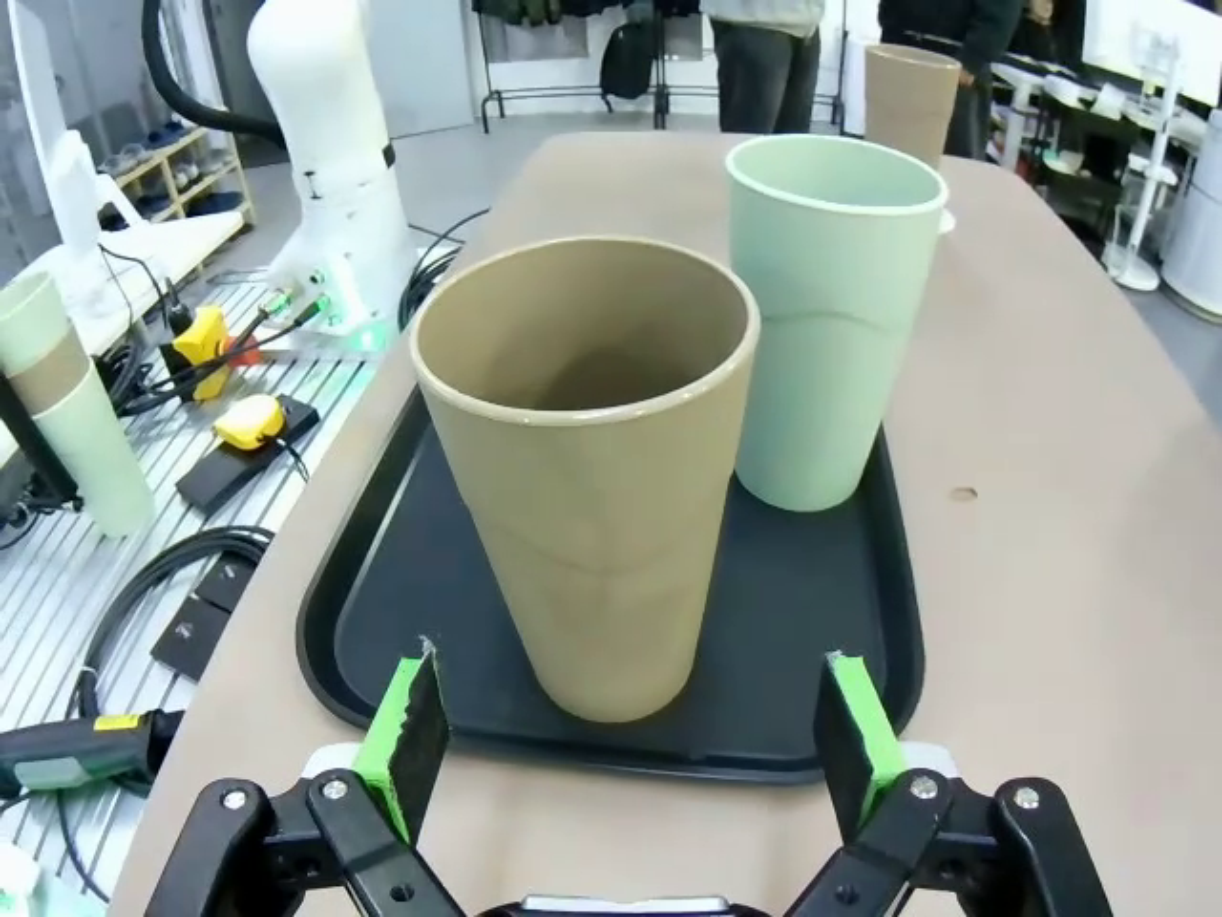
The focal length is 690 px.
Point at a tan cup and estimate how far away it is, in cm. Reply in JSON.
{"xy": [583, 363], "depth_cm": 22.2}
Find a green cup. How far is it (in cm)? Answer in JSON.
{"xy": [833, 214], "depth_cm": 21.0}
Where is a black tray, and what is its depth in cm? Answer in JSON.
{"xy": [808, 583], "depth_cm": 29.6}
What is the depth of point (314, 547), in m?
0.326
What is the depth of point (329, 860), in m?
0.085
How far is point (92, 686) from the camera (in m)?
0.423
